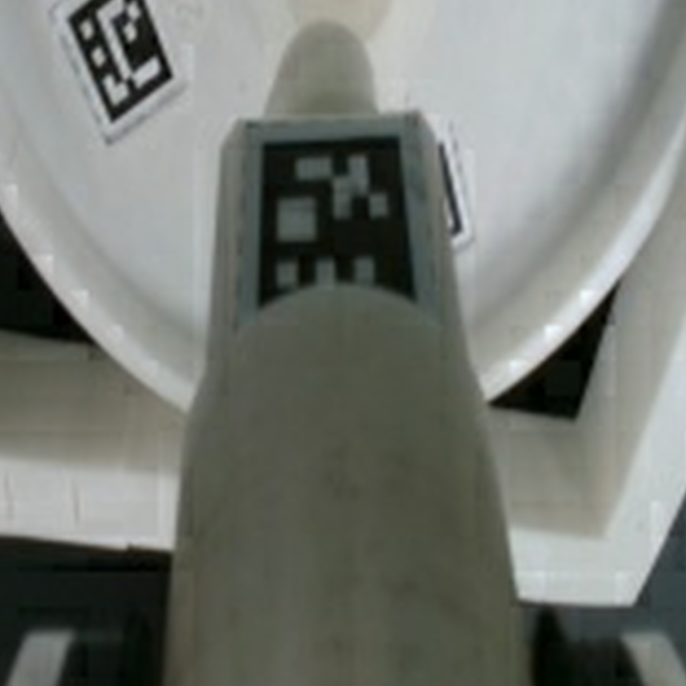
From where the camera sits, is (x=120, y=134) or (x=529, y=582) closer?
(x=120, y=134)

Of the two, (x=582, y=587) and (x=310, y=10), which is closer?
(x=310, y=10)

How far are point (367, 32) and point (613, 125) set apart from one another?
0.244ft

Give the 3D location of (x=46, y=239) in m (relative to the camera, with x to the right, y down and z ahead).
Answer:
(-0.085, -0.017, 0.194)

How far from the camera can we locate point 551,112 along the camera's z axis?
0.656 ft

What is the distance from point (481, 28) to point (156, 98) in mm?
90

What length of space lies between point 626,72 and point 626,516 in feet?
0.270

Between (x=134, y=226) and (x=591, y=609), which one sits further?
(x=591, y=609)

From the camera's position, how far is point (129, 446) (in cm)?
21.9

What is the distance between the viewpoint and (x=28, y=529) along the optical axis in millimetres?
219

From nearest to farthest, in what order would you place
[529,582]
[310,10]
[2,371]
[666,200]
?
[310,10], [666,200], [2,371], [529,582]

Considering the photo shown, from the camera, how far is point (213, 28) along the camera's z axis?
0.183 metres

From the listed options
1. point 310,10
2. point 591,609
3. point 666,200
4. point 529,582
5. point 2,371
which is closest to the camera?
point 310,10

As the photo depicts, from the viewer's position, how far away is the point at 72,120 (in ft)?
0.626

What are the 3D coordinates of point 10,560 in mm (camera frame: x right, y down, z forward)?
(-130, 48, 267)

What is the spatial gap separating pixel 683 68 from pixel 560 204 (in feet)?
0.125

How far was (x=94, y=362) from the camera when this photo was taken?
0.742 ft

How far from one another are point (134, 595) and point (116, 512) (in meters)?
0.065

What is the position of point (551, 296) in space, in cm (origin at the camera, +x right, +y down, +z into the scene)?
(6.3, -0.8, 21.5)

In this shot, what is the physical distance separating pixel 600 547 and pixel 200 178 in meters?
0.147

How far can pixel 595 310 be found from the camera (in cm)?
23.1

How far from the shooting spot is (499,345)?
223 millimetres

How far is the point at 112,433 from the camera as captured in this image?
21.9 cm
